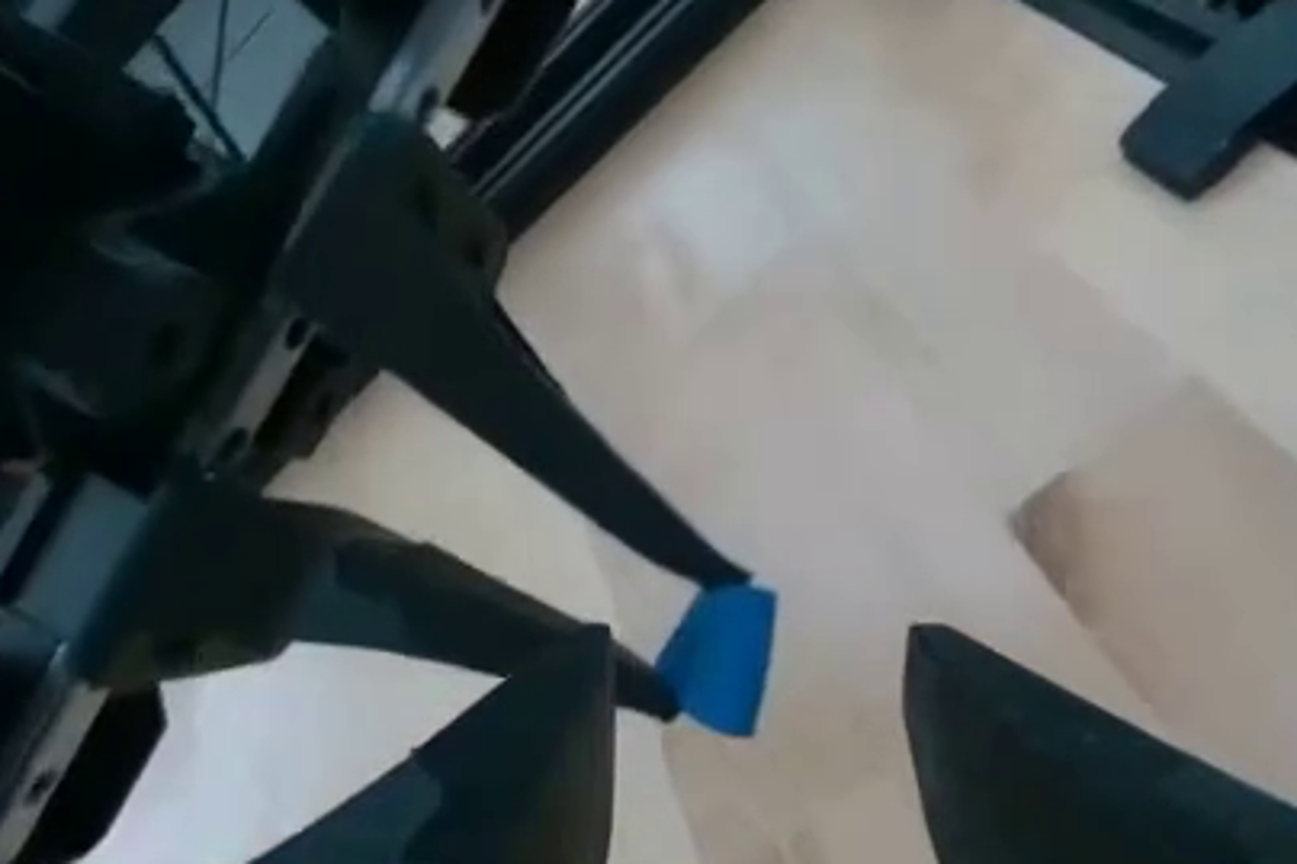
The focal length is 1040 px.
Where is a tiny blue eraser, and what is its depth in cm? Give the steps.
Pixel: (720, 643)
Endpoints: (701, 722), (728, 589)
Apparent size = sqrt((728 - 701)^2 + (722 - 589)^2) = 136 px
Physical size: about 1.8 cm
Depth = focal length * physical size / apparent size = 1040 * 1.8 / 136 = 13.8 cm
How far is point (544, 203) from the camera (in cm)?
41.4
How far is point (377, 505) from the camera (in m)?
0.392
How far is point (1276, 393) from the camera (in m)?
0.190
